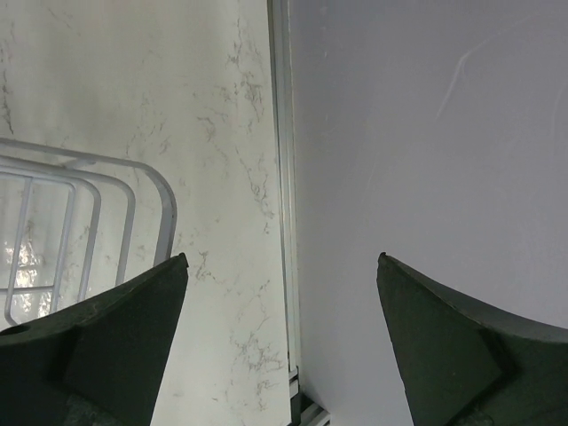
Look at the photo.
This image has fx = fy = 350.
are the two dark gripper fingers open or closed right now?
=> They're open, with a wide gap between them.
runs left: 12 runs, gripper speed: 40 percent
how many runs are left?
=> There are 12 runs left.
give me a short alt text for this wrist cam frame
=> Two dark gripper fingers above a pale marbled surface, with a wire rack on the left and a plain grey panel on the right.
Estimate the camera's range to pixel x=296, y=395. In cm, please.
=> 45 cm.
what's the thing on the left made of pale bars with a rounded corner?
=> a wire rack
